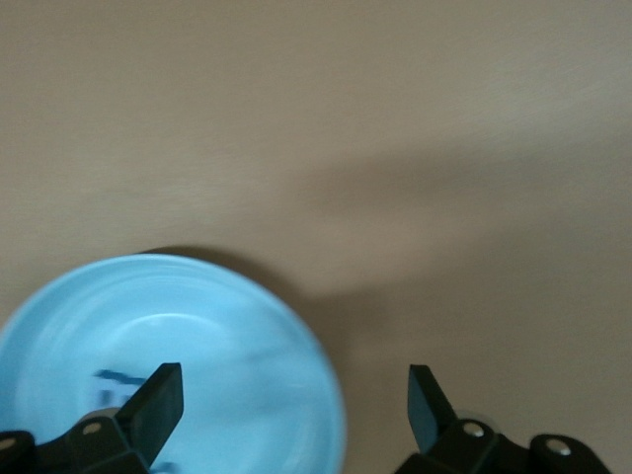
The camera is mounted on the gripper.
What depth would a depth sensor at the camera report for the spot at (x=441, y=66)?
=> 21.2 centimeters
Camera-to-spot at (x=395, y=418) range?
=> 23.7 centimeters
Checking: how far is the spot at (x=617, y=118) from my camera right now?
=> 21.4 centimeters
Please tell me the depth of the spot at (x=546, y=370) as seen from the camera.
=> 23.3 centimeters
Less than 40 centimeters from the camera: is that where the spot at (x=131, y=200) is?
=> yes
